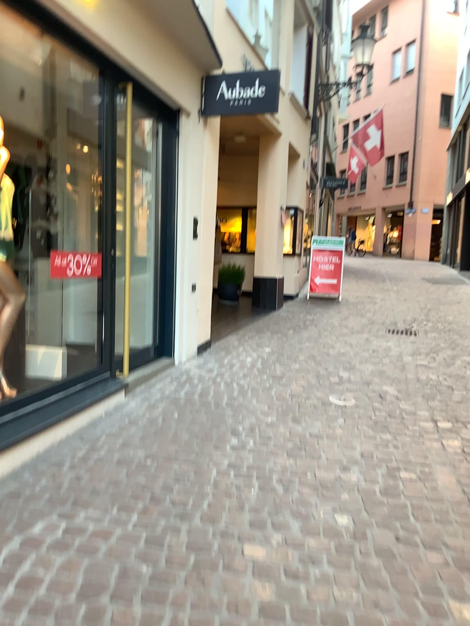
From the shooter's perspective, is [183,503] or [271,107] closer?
[183,503]

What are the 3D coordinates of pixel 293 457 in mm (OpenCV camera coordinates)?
(338, 857, 2932)

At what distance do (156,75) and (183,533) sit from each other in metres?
3.21

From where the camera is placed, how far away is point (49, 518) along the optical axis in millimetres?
2193

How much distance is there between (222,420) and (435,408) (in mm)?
1685

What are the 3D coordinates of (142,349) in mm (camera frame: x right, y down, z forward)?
(-805, 381, 4523)

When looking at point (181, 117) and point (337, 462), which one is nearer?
point (337, 462)

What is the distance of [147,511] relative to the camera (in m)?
2.30

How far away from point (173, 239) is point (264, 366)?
4.73 ft

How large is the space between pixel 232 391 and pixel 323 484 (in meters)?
1.51

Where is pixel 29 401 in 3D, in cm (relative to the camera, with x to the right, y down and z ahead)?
(-115, 53, 290)

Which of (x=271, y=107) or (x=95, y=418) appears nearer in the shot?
(x=95, y=418)

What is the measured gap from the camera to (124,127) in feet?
12.4

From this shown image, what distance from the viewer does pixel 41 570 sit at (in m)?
1.88

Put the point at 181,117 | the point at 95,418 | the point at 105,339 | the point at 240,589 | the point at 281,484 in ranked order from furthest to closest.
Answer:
the point at 181,117 → the point at 105,339 → the point at 95,418 → the point at 281,484 → the point at 240,589

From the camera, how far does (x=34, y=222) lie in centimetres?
339

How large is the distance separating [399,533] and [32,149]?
3101 millimetres

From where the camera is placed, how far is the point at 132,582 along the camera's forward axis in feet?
6.06

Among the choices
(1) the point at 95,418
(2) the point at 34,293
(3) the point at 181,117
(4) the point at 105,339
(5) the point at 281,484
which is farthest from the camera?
(3) the point at 181,117

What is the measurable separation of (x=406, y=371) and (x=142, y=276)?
2579mm

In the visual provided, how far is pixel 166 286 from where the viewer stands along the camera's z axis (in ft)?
15.6

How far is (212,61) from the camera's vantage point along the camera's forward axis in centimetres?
468

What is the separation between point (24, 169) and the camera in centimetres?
335
